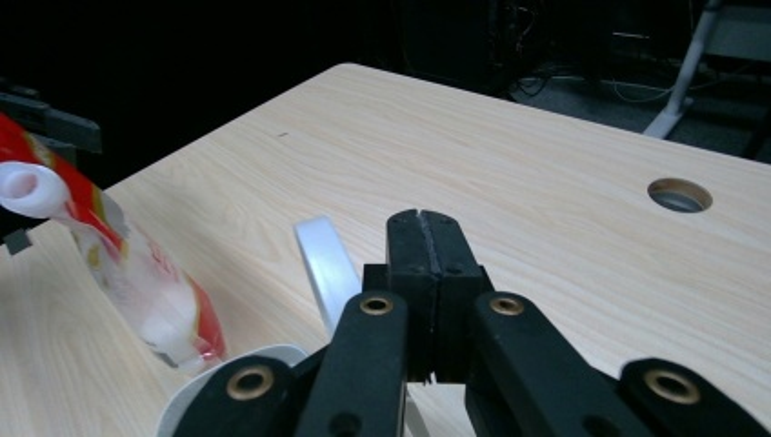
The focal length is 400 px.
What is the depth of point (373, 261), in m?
0.351
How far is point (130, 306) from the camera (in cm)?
22.5
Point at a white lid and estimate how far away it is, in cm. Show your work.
Location: (33, 188)
Endpoints: (34, 164), (34, 217)
Apparent span = 217 − 164 = 53 px
True span ≈ 2.1 cm
Depth = focal length × true span / apparent span = 400 × 2.1 / 53 = 15.8 cm
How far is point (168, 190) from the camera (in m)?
0.481
